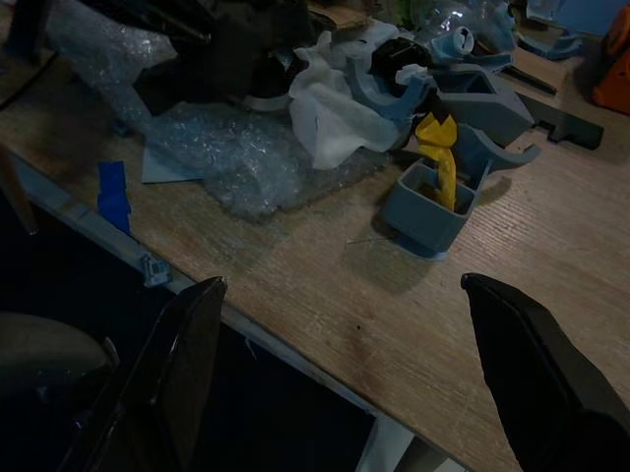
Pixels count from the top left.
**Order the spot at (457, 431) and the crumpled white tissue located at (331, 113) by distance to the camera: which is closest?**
The spot at (457, 431)

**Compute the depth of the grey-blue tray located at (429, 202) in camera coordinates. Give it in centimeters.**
Around 22.5 cm

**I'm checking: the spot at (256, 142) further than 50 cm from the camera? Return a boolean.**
False

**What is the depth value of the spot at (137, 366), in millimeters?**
Around 69 mm

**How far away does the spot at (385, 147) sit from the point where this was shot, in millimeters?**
Around 257 mm

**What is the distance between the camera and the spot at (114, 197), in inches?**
Around 10.4 in

